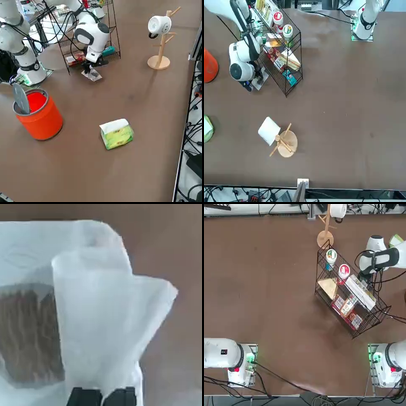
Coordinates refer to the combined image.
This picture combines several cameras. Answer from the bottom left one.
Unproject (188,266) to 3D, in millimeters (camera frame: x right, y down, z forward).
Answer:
(44, -19, 157)

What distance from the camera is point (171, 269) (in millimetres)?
156

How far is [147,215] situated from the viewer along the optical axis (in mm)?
140

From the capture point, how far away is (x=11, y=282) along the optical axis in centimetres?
14.4

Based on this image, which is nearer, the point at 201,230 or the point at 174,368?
the point at 201,230

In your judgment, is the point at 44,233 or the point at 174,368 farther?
the point at 174,368

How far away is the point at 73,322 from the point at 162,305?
4.6 cm

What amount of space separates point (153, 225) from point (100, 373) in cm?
7.7

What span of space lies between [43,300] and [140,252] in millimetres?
51

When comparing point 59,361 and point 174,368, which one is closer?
point 59,361

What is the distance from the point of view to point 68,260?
5.65 inches

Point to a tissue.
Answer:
[96, 310]

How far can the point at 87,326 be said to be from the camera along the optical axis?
155mm

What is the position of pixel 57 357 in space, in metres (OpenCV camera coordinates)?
(-0.023, 0.028, 0.169)

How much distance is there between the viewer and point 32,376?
17.3 centimetres

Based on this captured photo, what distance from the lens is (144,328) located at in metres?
0.161

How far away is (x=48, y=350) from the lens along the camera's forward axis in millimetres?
166

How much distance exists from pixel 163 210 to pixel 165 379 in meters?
0.105
